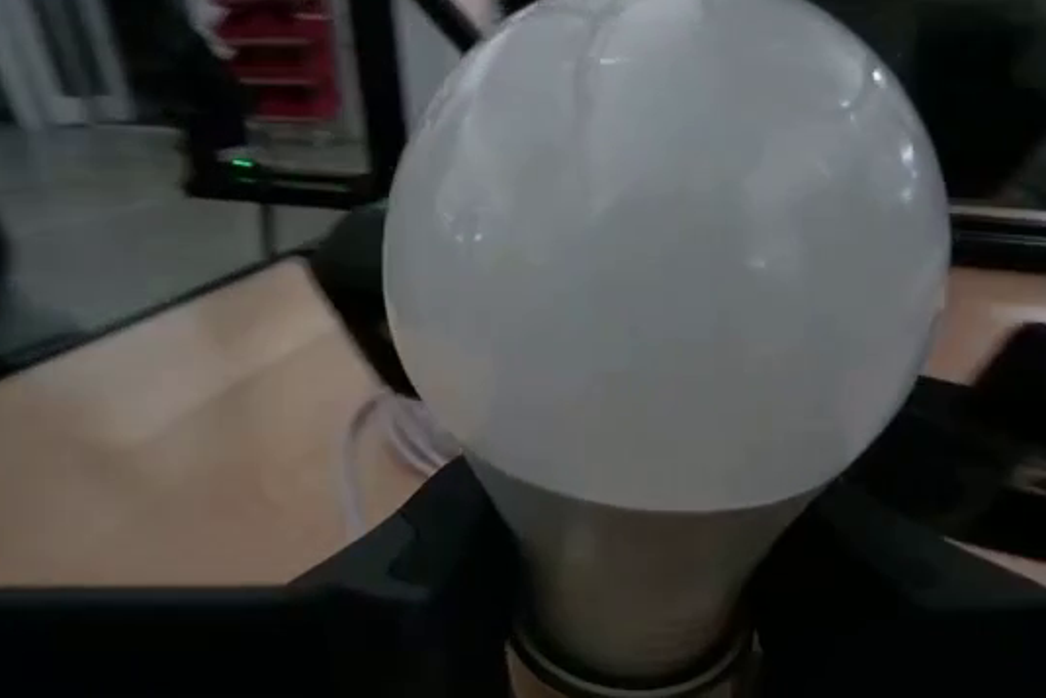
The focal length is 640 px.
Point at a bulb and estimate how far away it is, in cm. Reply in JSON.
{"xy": [667, 237], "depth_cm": 5.6}
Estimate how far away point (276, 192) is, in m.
0.649
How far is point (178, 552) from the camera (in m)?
0.213
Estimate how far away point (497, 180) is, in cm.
6.0
